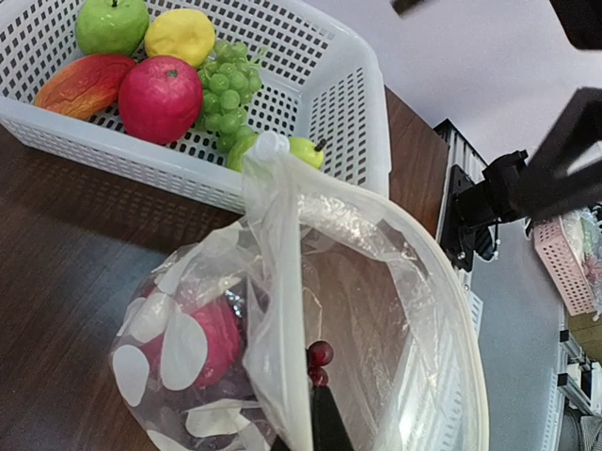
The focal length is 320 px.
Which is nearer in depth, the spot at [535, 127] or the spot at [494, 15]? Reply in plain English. Looks like the spot at [494, 15].
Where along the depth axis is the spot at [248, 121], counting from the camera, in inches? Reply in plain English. Somewhere near 13 inches.
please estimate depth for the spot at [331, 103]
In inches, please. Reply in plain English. Close to 13 inches.
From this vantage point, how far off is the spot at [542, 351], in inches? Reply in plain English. 20 inches from the camera.
